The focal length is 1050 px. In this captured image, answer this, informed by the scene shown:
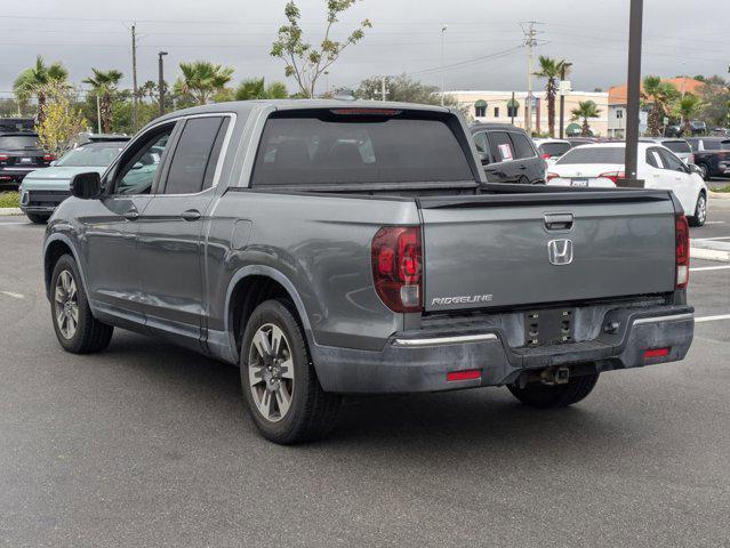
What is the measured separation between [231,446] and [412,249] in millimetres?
1612

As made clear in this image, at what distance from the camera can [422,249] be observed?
483 cm

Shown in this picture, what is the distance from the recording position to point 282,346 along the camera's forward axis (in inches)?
220

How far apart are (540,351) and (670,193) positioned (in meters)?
1.25

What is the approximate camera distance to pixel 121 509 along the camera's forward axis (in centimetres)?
461

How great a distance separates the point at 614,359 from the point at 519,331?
58 cm

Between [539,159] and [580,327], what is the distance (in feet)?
47.3

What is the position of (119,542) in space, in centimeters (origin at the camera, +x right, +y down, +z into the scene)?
(-99, 108, 423)

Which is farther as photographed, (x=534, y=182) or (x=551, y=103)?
(x=551, y=103)

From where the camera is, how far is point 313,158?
6367 millimetres

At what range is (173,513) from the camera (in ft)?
15.0

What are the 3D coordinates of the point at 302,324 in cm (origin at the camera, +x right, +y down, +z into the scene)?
(-33, 26, 544)

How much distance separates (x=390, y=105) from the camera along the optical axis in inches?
263

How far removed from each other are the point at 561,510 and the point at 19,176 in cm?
2603

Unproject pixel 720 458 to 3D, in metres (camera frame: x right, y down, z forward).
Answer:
(1.84, 0.95, 5.42)

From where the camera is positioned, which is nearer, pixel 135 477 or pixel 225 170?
pixel 135 477

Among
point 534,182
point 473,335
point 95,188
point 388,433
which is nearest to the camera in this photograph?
point 473,335

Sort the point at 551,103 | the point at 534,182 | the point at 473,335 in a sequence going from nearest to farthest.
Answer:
the point at 473,335, the point at 534,182, the point at 551,103

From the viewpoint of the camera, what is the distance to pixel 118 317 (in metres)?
7.32

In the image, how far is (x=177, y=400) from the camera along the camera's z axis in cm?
671

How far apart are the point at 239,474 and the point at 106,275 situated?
2.78 metres

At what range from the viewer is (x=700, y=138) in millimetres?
39906

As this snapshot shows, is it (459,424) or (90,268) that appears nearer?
(459,424)
